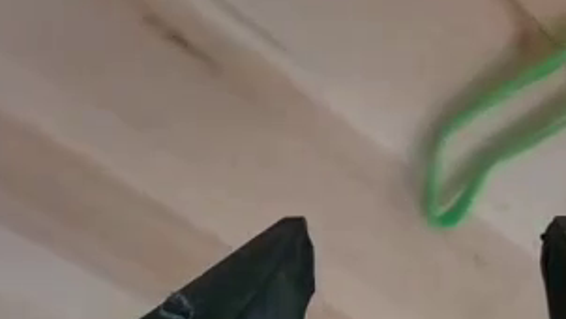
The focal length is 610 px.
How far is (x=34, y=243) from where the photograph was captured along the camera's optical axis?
0.162m

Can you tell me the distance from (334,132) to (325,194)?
17 millimetres

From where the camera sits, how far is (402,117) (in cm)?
14.3

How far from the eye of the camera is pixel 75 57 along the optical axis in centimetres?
14.1

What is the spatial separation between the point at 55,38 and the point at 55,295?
68mm

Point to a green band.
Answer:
(561, 92)

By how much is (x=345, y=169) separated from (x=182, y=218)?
42 millimetres

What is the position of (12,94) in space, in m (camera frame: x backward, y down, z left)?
(-0.146, -0.014, 0.059)

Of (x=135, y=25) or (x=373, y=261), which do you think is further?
(x=373, y=261)

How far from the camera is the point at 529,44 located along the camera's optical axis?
0.437 ft

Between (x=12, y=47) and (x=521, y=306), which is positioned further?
(x=521, y=306)

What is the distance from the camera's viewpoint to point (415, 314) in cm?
16.8

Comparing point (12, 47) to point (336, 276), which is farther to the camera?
point (336, 276)

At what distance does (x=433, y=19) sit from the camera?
0.132 metres

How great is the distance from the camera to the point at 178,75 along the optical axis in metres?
0.142

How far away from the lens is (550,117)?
0.140 meters

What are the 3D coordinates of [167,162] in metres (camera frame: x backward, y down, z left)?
(-0.151, 0.001, 0.026)

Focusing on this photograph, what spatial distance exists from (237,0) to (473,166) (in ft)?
0.224
